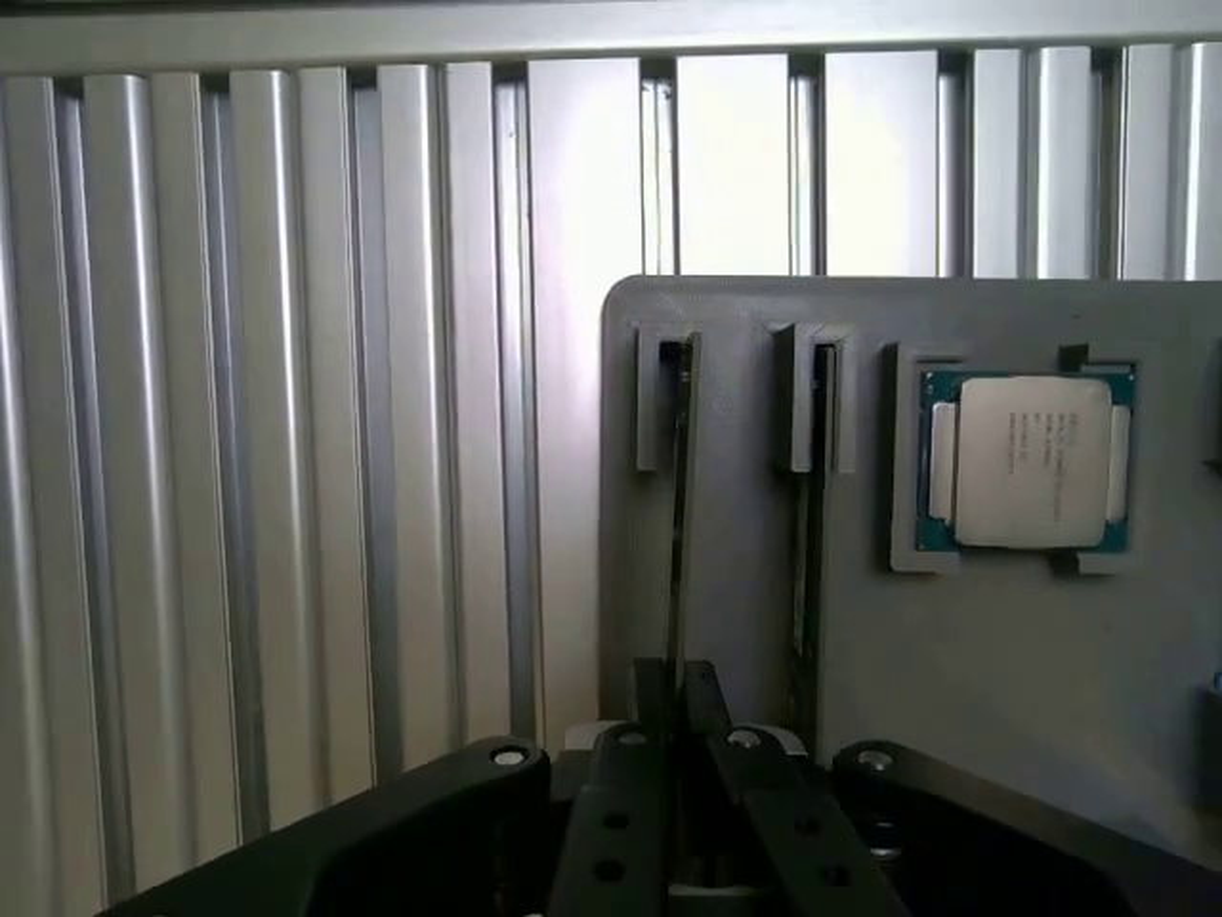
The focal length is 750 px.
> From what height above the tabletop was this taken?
20.5 cm
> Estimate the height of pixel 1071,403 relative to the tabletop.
2.2 cm
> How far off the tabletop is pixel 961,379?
2.1 cm
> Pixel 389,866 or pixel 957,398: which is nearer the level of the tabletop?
pixel 957,398
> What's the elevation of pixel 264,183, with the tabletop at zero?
0.0 cm
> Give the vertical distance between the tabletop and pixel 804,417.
2.8 cm
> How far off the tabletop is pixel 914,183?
0.0 cm
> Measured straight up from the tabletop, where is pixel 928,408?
1.9 cm
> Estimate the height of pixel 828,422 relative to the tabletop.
3.3 cm
